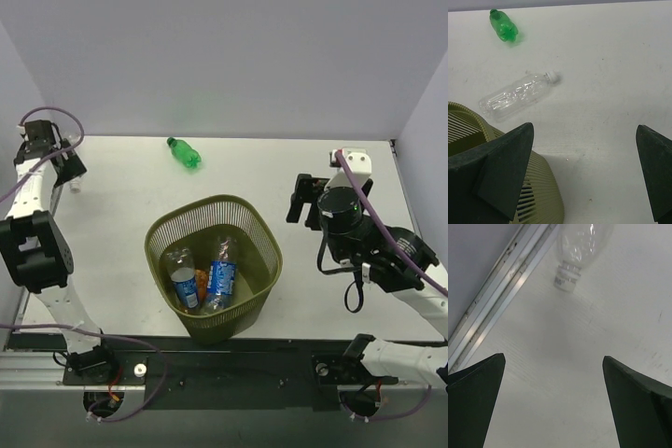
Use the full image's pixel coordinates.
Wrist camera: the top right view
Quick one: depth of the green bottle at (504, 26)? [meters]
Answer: Looks like 0.564 meters.
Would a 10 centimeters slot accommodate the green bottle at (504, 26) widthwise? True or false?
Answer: True
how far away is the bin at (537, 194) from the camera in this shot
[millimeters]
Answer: 288 millimeters or so.
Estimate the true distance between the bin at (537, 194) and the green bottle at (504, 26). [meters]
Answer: approx 0.483 meters
